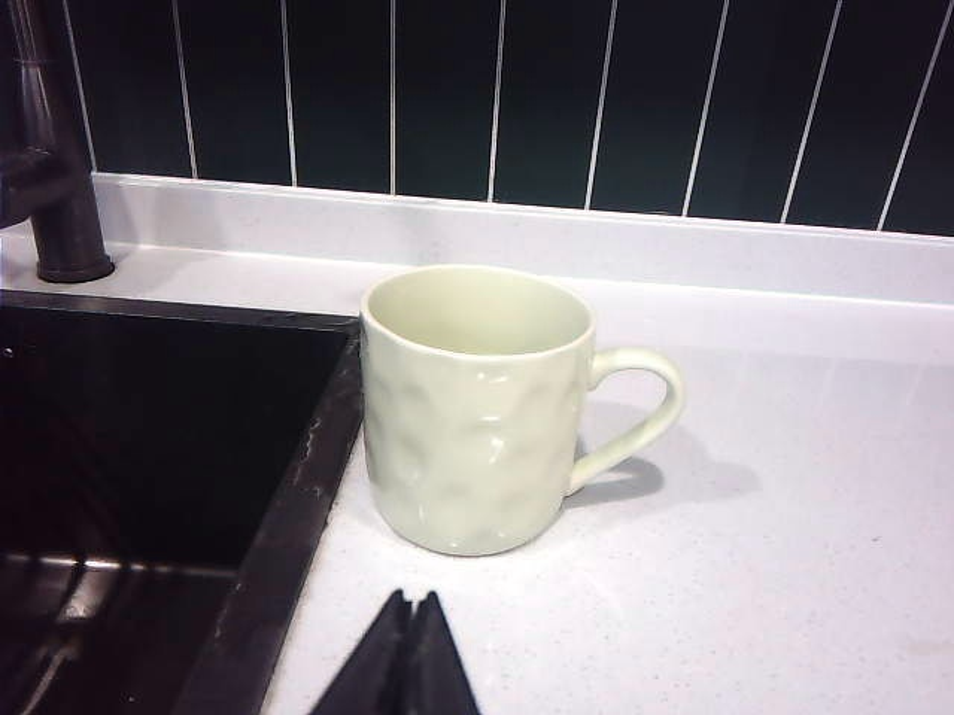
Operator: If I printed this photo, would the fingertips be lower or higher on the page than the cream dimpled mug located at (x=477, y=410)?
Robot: lower
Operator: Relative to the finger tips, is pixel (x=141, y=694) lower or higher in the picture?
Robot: lower
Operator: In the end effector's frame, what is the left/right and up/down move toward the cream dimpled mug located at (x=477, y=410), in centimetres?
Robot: 0.3 right and 5.9 down
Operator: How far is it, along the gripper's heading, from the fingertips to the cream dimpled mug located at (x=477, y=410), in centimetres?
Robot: 13.0
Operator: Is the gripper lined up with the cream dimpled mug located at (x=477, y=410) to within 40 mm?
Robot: no
